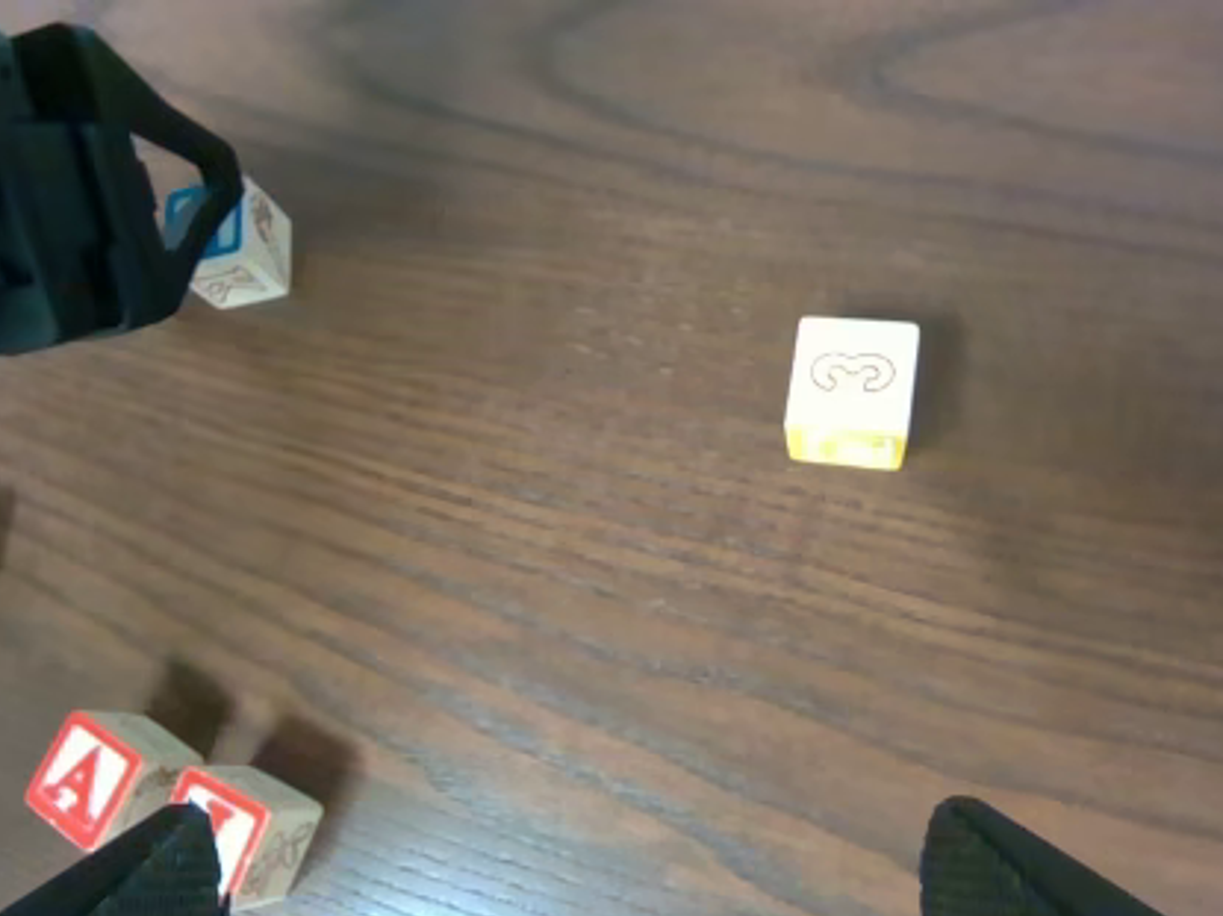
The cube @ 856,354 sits 24 centimetres from the camera.
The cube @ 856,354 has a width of 3 centimetres.
